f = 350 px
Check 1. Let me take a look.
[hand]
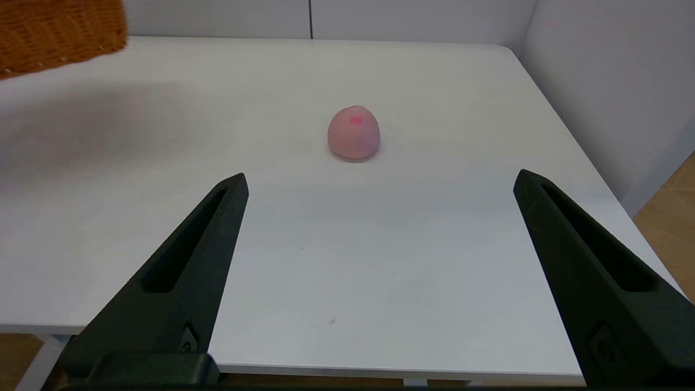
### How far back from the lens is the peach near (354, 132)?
About 37.2 cm.

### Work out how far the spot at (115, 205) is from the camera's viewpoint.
About 34.0 cm.

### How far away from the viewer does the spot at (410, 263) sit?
About 29.5 cm.

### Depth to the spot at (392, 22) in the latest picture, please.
About 63.6 cm.

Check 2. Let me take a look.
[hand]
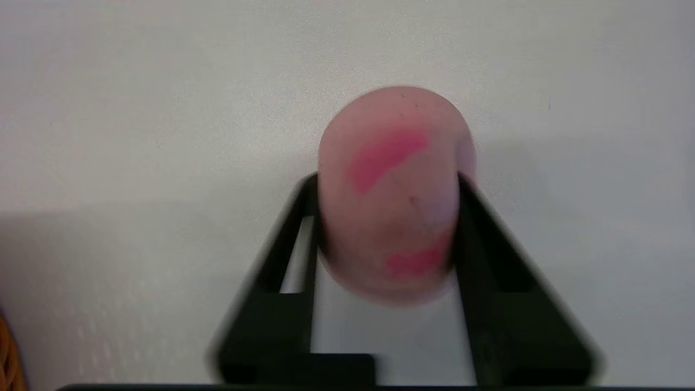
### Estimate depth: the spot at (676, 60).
About 14.2 cm.

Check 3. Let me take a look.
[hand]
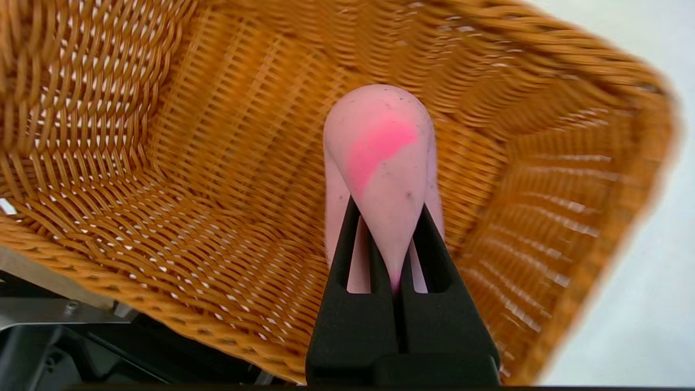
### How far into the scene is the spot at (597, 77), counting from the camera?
About 15.5 cm.

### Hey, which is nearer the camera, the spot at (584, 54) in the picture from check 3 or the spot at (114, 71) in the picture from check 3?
The spot at (584, 54) in the picture from check 3.

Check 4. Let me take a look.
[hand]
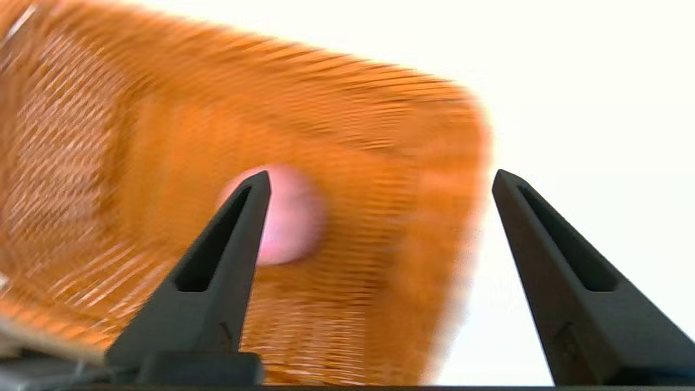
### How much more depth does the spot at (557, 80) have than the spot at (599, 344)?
About 18.8 cm.

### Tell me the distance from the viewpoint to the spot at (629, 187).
About 25.7 cm.

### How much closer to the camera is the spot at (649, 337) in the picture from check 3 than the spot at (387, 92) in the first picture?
26.8 cm.

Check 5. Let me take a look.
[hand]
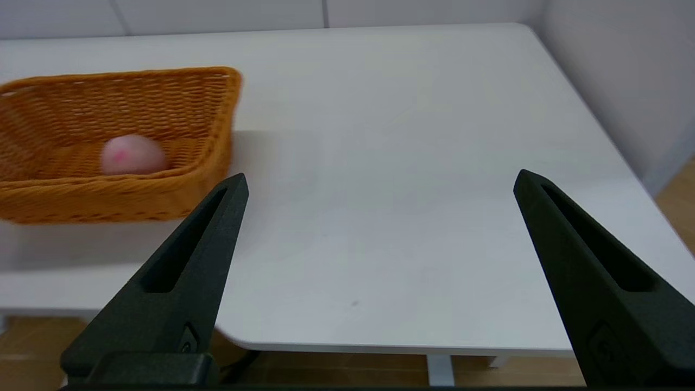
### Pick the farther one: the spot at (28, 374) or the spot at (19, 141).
The spot at (28, 374).

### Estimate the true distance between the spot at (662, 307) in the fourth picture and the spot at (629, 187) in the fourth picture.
About 9.1 cm.

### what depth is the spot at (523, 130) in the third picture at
About 21.6 cm.

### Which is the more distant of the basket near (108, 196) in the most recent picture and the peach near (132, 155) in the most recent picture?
The peach.

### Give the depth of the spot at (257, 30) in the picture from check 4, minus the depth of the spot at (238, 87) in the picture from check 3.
4.1 cm.

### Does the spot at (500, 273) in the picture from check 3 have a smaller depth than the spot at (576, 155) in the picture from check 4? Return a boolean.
True

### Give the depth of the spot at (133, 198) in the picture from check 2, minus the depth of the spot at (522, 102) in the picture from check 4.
-11.2 cm.

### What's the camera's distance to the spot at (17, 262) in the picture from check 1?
About 29.1 cm.

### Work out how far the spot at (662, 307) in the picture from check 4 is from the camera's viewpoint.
About 25.7 cm.

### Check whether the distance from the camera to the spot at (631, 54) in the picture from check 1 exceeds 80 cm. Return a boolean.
False

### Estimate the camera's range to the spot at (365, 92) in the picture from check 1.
About 51.3 cm.

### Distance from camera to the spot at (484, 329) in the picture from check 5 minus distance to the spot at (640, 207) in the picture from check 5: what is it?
About -7.1 cm.

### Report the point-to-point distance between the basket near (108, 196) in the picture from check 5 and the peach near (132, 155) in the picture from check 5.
About 7.8 cm.

